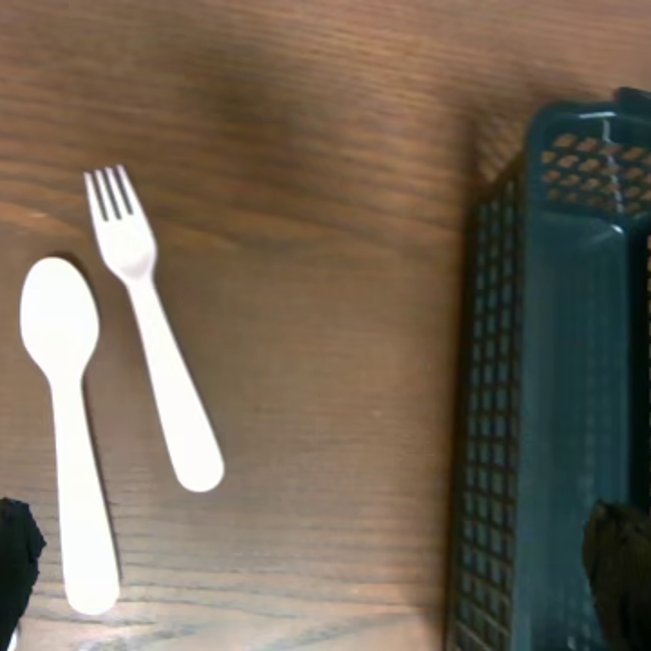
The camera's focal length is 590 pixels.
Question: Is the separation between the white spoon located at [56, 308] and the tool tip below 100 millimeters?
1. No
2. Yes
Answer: 1

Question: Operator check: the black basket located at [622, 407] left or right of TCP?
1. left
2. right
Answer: 2

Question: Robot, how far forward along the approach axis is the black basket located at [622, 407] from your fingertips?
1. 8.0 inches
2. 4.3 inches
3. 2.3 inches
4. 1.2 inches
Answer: 1

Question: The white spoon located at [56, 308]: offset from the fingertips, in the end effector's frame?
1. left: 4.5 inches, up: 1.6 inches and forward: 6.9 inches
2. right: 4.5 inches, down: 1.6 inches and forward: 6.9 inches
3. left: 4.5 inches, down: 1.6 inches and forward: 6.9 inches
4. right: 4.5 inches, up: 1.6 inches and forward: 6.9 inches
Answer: 3

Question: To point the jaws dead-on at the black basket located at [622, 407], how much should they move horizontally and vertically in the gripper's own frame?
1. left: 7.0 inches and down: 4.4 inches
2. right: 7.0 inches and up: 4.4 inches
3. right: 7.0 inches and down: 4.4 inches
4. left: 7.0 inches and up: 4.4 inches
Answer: 3

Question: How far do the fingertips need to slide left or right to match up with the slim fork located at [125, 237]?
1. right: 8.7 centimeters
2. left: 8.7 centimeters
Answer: 2

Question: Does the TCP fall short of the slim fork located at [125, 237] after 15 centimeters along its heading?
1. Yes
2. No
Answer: 1

